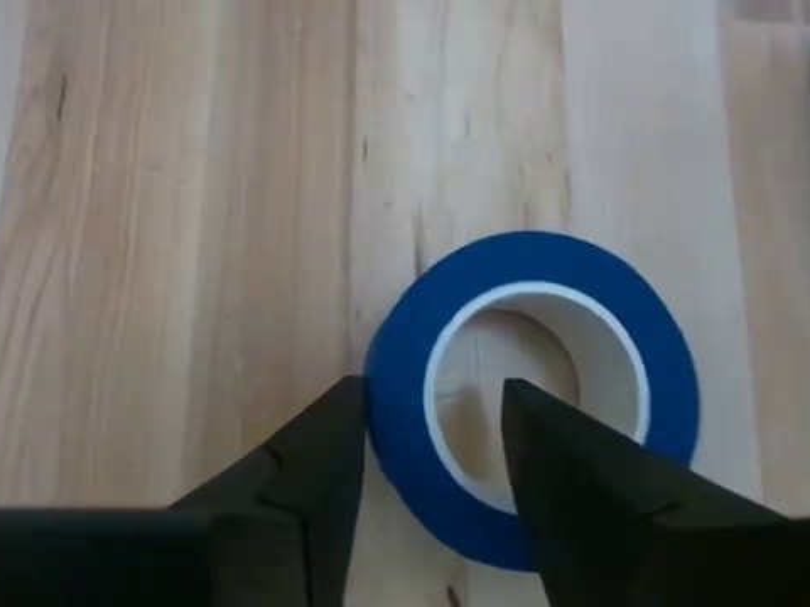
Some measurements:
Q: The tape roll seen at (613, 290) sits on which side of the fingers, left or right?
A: right
